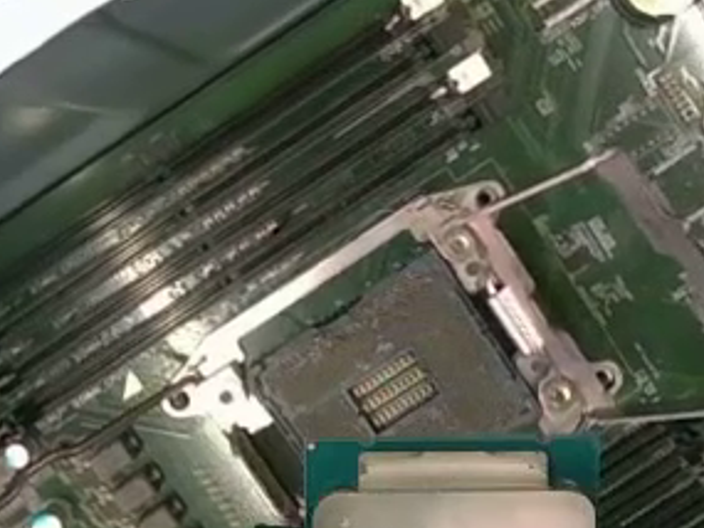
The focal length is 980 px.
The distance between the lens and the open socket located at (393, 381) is 25.4 cm.
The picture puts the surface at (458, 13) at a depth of 24.3 cm.
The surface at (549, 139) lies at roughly 24.7 cm from the camera.
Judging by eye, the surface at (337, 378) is 25.4 cm from the camera.
